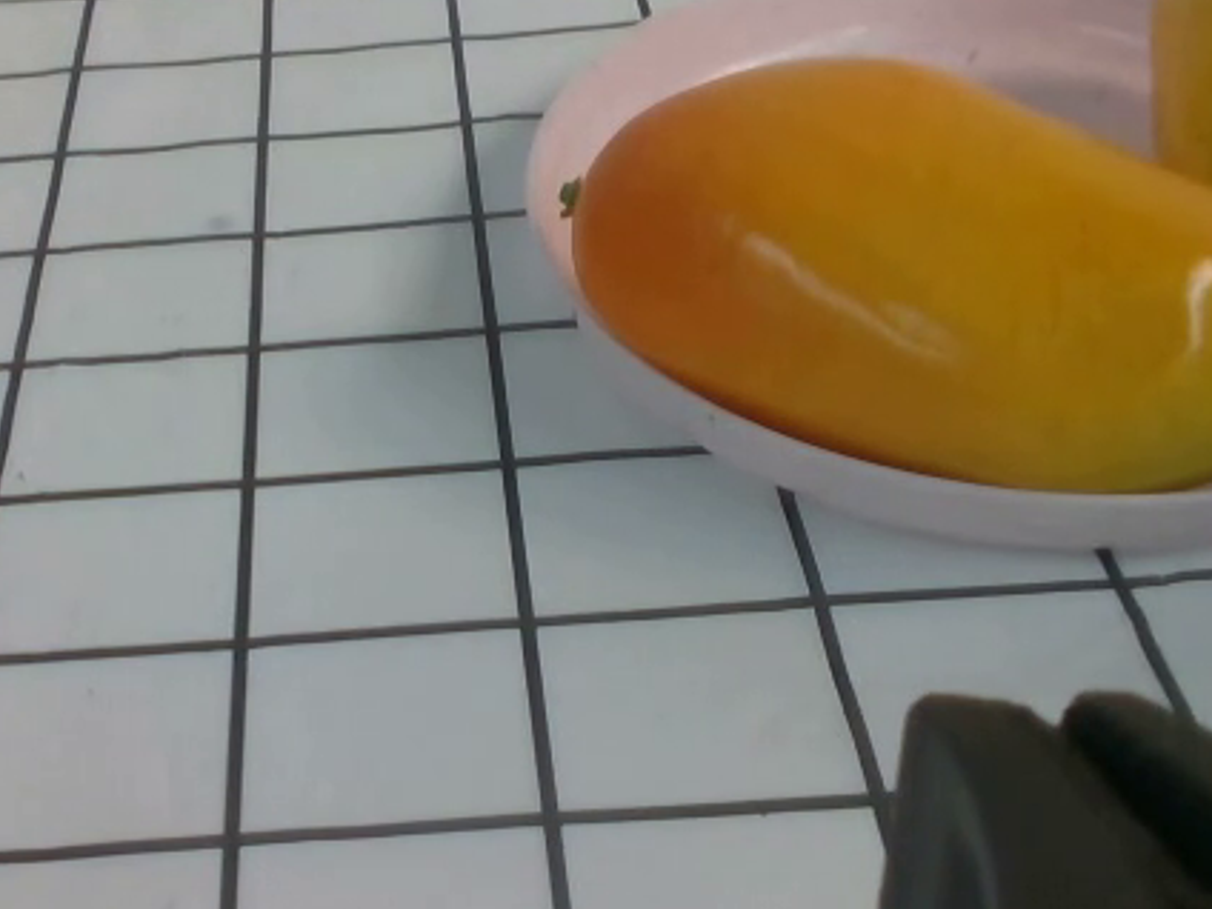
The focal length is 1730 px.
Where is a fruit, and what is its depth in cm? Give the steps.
Position in the image: (878, 258)
Endpoints: (883, 460), (995, 97)
Size in pixels = sqrt((995 - 883)^2 + (460 - 97)^2) = 380 px
Physical size: about 6.4 cm
Distance = focal length * physical size / size in pixels = 1730 * 6.4 / 380 = 29.1 cm
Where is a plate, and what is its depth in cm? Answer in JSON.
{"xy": [1044, 24], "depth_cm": 38.2}
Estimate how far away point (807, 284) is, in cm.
27.9
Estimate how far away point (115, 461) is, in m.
0.320
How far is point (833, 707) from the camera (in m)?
0.264
